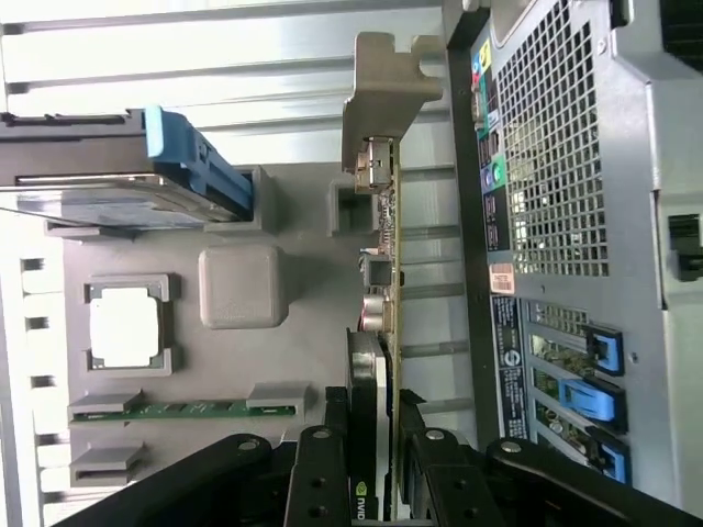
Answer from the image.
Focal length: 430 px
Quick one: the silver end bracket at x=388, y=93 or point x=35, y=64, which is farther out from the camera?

point x=35, y=64

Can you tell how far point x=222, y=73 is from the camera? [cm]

approx. 29.5 cm

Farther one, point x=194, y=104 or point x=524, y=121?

point x=194, y=104

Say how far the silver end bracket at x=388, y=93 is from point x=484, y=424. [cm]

approx. 23.7 cm

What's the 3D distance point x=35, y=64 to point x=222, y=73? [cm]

approx. 12.8 cm

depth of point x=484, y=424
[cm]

approx. 28.3 cm

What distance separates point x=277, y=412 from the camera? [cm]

approx. 26.4 cm

